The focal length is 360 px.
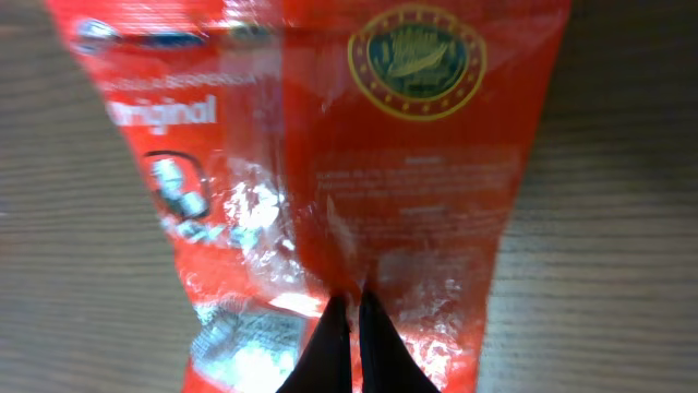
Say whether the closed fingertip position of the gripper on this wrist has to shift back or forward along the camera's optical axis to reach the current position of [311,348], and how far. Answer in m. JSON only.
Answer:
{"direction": "back", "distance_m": 0.024}

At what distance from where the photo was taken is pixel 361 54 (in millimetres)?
92

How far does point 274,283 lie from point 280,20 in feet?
0.26

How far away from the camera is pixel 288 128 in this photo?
0.333 ft

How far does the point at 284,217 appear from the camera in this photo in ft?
0.36

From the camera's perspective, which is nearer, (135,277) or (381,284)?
(381,284)

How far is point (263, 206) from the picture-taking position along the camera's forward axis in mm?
109

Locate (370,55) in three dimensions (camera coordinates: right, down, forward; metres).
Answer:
(0.006, -0.036, 0.091)

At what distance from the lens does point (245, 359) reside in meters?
0.12

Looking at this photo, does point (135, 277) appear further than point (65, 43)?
Yes

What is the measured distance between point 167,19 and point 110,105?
4.4 cm

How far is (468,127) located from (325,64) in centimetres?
4.2

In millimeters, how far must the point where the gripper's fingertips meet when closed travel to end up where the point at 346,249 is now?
23

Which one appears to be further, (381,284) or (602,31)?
(381,284)

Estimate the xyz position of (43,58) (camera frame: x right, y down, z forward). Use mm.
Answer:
(-107, -48, 124)

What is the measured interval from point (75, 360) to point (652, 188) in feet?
0.84

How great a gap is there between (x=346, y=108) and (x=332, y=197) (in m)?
0.03

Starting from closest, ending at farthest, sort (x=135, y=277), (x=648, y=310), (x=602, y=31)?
(x=602, y=31) → (x=648, y=310) → (x=135, y=277)

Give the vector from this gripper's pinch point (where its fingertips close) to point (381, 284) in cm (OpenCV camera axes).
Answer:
(1.1, -0.7, 1.7)

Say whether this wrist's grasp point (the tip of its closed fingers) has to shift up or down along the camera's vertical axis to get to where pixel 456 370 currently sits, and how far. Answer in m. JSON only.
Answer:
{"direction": "down", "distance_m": 0.028}

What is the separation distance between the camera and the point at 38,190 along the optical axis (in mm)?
147

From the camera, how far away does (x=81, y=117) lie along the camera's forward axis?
0.13 meters

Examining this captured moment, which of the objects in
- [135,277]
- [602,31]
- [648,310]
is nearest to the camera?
[602,31]

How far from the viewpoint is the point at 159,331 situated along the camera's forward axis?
0.16m

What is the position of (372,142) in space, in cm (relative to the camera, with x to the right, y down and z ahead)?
(0.7, -1.5, 9.9)

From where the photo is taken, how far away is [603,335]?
0.377 feet
